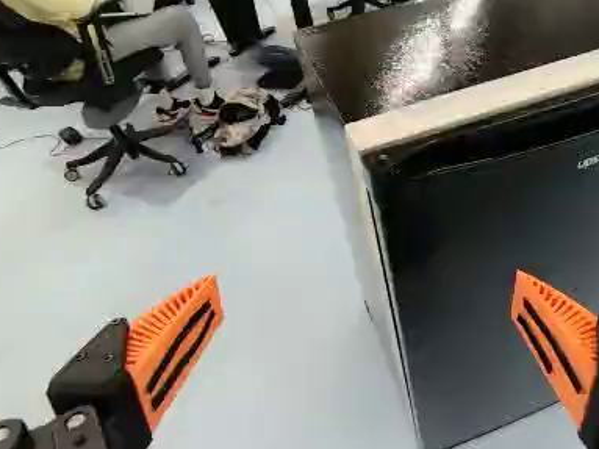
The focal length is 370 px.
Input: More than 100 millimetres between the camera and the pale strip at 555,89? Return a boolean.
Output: True
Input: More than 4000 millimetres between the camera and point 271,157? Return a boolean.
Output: False
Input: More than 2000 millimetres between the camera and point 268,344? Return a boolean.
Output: False
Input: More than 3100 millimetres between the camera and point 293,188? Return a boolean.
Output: False
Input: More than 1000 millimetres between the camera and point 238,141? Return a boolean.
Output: True
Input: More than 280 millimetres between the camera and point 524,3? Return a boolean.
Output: True
